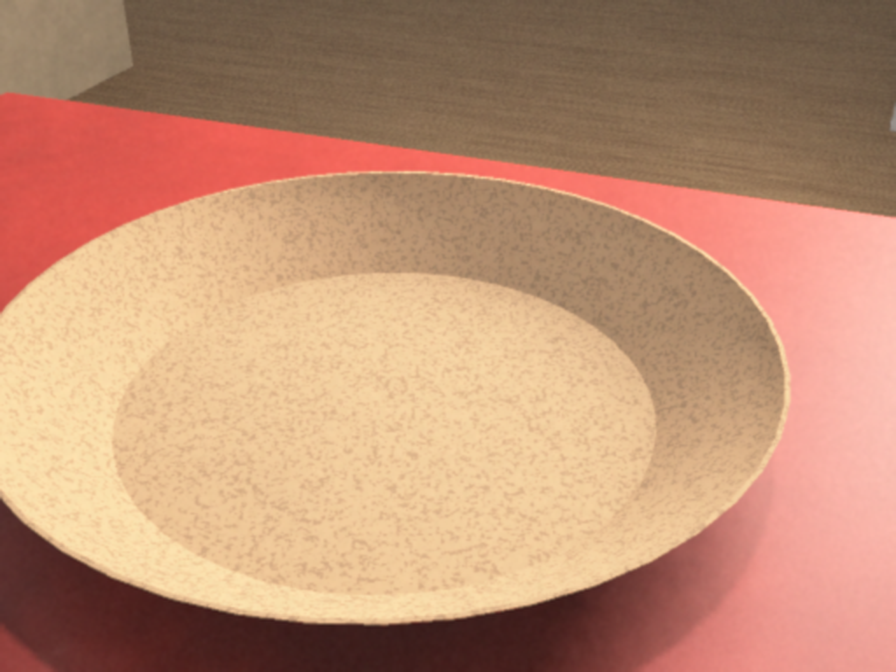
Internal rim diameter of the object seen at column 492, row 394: 10.9 inches
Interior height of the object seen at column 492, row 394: 1.3 inches
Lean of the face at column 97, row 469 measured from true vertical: 55 degrees
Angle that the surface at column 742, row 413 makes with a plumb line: 50 degrees
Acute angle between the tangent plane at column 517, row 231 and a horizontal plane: 38 degrees
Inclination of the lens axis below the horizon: 32 degrees
